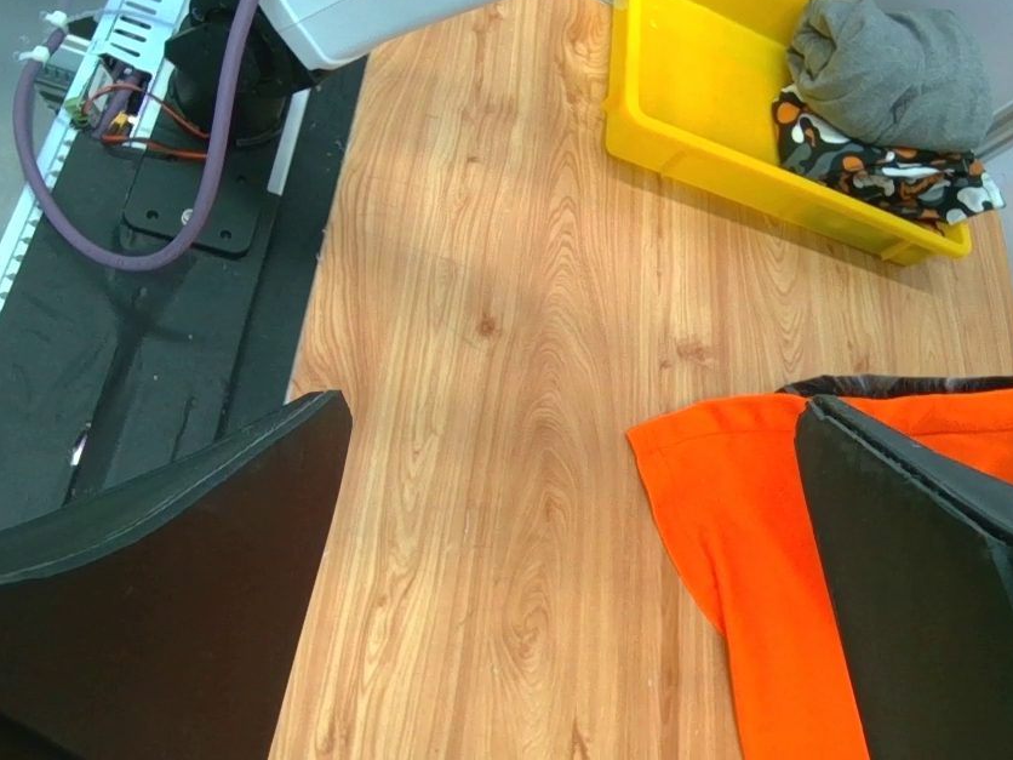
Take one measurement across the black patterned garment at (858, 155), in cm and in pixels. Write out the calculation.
Actual span ≈ 22.0 cm
Edge pixels: (777, 126), (999, 208)
Span in pixels = √((999 − 777)² + (208 − 126)²) = 237 px
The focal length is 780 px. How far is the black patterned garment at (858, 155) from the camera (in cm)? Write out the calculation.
Depth = focal length × actual span ÷ span in pixels = 780 × 22.0 ÷ 237 = 72.4 cm
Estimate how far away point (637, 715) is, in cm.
47.9
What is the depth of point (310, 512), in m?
0.131
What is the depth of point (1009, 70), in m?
0.836
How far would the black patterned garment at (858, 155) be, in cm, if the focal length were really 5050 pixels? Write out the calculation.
Depth = focal length × actual span ÷ span in pixels = 5050 × 22.0 ÷ 237 = 468.8 cm
